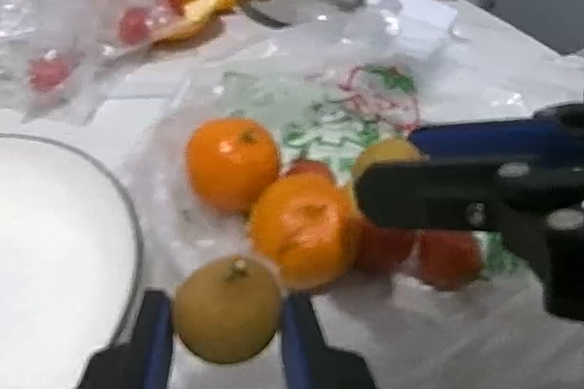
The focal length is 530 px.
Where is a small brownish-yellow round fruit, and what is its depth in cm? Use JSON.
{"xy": [227, 321], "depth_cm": 11.3}
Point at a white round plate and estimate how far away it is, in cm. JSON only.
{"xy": [21, 225], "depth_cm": 23.2}
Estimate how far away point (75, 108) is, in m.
0.320
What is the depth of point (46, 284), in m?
0.207
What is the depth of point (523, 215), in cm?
9.4
